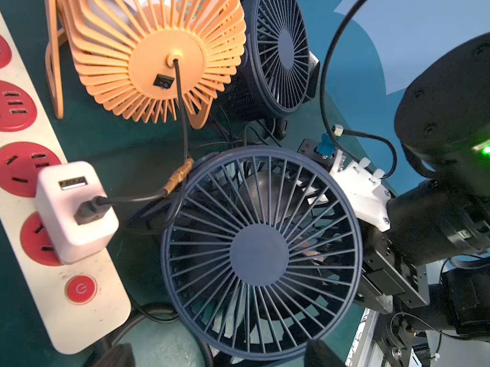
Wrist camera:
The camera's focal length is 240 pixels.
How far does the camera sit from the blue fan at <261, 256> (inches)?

5.7 inches

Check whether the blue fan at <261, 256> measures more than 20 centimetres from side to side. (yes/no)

no

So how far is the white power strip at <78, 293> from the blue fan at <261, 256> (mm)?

109 millimetres

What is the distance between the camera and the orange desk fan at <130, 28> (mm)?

143 millimetres

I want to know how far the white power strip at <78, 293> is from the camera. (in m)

0.139 metres

